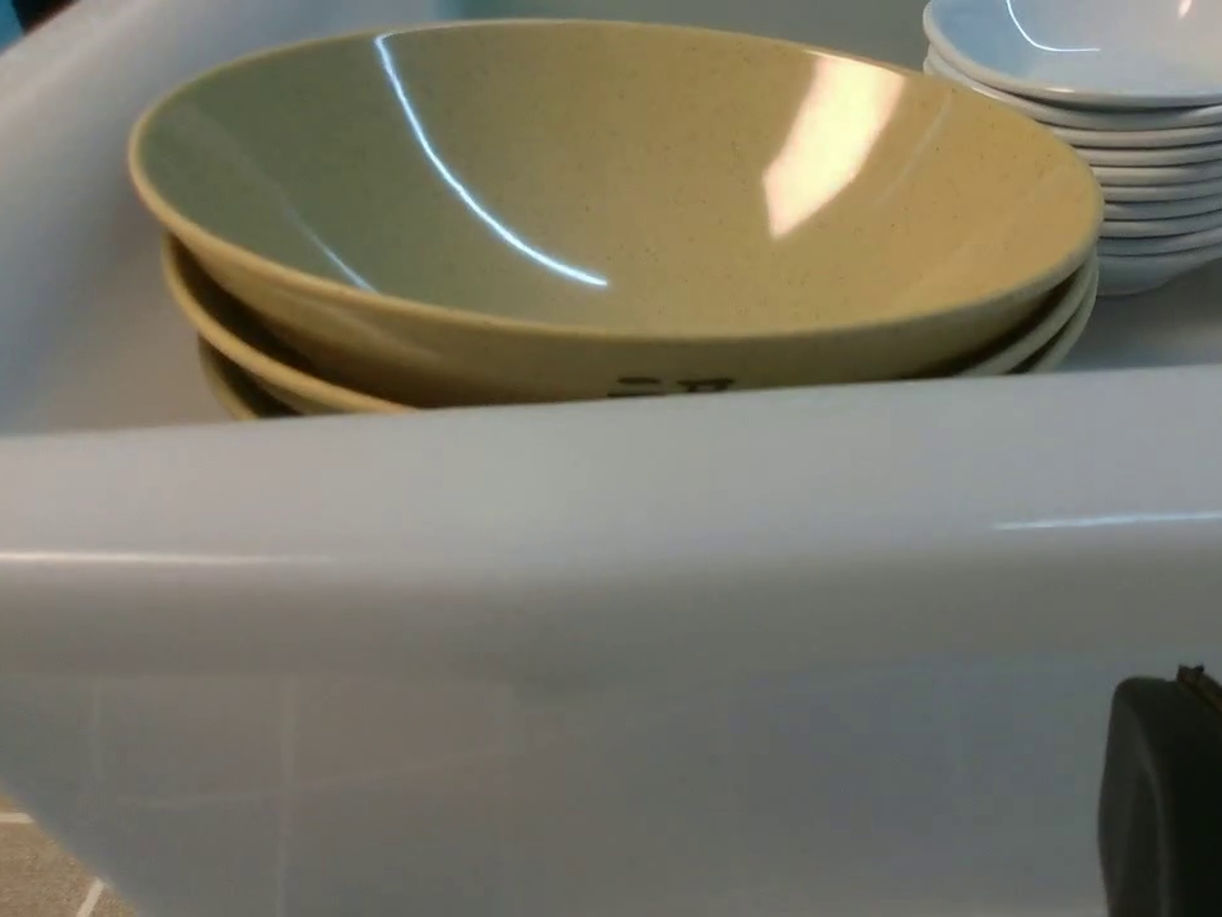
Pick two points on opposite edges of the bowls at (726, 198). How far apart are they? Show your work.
Real size ≈ 20.8 cm
Edges: (167, 232), (1093, 177)
Apparent size = √((1093 − 167)² + (232 − 177)²) = 928 px
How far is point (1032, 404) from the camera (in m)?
0.14
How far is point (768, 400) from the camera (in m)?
0.14
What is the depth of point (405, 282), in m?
0.32
